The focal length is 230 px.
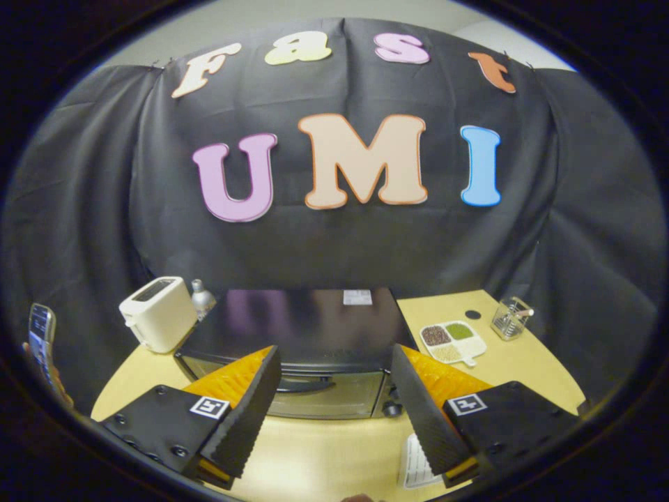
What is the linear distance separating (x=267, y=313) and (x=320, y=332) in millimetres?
98

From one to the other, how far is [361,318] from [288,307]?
4.67 inches

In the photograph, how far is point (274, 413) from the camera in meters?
0.271

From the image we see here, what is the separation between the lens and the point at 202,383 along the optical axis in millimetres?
80

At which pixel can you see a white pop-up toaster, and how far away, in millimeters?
(157, 312), 403 millimeters

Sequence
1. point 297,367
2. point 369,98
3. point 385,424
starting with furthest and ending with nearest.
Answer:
1. point 369,98
2. point 385,424
3. point 297,367

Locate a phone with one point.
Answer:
[41, 339]

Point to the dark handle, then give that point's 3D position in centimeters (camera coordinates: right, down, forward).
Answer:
(305, 385), at (-3.4, 17.3, 21.5)

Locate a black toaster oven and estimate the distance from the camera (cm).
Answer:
(306, 328), 30.0 cm

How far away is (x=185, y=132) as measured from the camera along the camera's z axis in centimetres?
55.6

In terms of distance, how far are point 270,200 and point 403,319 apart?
53.4 centimetres

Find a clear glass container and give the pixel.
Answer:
(511, 317)

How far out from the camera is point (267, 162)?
1.985 ft

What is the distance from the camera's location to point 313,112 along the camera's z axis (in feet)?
1.790

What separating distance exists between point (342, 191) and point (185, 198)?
532 millimetres

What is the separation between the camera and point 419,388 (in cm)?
8.2

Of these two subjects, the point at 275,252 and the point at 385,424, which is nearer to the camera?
the point at 385,424

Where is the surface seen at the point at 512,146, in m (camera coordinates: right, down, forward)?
(0.633, -0.442, 0.544)

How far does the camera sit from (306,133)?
0.568 metres

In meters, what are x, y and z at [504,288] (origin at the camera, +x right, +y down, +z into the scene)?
(0.696, 0.171, 0.737)

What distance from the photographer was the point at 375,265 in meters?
0.711

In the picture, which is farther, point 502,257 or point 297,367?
point 502,257

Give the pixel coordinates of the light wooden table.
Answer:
[320,446]
